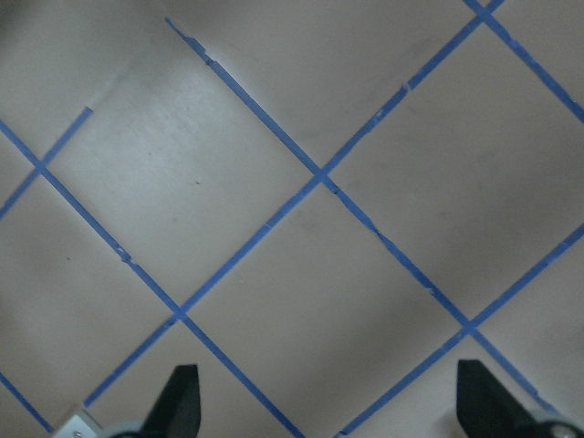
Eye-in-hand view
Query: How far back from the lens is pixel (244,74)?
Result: Approx. 0.482 metres
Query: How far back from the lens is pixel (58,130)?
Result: Approx. 0.516 metres
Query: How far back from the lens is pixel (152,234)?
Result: Approx. 0.515 metres
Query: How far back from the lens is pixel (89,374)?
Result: Approx. 0.545 metres
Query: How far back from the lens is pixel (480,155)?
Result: Approx. 0.460 metres
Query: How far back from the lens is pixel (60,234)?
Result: Approx. 0.529 metres
